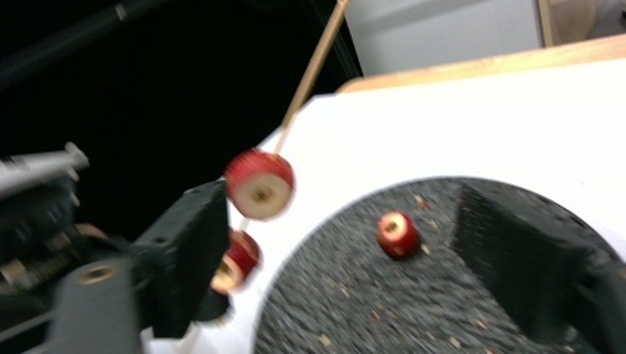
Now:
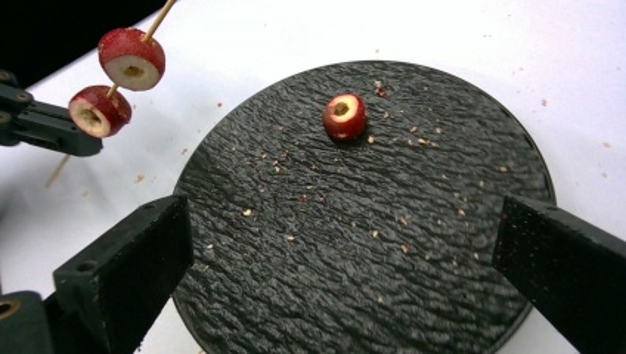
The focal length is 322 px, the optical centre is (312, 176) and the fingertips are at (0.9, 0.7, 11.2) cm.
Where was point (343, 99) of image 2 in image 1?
[390, 218]
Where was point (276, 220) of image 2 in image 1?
[353, 342]
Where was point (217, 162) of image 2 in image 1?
[290, 295]
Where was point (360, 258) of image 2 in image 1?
out of view
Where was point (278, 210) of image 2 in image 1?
[353, 332]
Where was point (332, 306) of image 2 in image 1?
out of view
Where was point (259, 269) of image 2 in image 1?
out of view
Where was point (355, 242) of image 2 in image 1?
[434, 352]
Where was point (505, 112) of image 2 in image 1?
[545, 200]
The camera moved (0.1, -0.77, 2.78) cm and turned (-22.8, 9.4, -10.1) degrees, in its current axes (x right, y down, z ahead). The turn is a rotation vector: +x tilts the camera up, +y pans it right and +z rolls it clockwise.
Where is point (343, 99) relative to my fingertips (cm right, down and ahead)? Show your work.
Match in image 1: (390, 218)
Lens distortion: small
Corrected for the turn = (390, 218) rotated by (22.8, -9.4, 10.1) degrees = (339, 97)
Parallax in x = 339 - 343 = -4 px, too small to triangulate
Estimated depth ≈ 20.7 cm
Right of the camera = (x - centre x) · depth / focal length = (343 - 312) · 20.7 / 322 = 2.0 cm
Down from the camera = (y - centre y) · depth / focal length = (99 - 176) · 20.7 / 322 = -4.9 cm
From the fingertips = (right, down, depth) - fingertips = (2.0, -4.9, 20.7) - (0.9, 0.7, 11.2) = (1.1, -5.6, 9.5) cm
If I closed now, would that point be between the fingertips? no
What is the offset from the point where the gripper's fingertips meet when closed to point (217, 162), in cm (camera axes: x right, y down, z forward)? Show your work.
Match in image 1: (290, 295)
Lens distortion: small
Corrected for the turn = (290, 295) rotated by (22.8, -9.4, 10.1) degrees = (229, 153)
Parallax in x = 229 - 217 = 12 px
Pixels from centre = 229 - 312 = -83 px
Depth = (focal length · move right - pixels from centre · move ahead) / parallax = (322 · 0.1 - (-83) · 2.78) / 12 = (32.2 - (-230.74)) / 12 = 262.94 / 12 = 21.9 cm
Right of the camera = (x - centre x) · depth / focal length = (217 - 312) · 21.9 / 322 = -6.5 cm
Down from the camera = (y - centre y) · depth / focal length = (162 - 176) · 21.9 / 322 = -1.0 cm
From the fingertips = (right, down, depth) - fingertips = (-6.5, -1.0, 21.9) - (0.9, 0.7, 11.2) = (-7.4, -1.7, 10.7) cm
If I closed now, would that point be between the fingertips? no
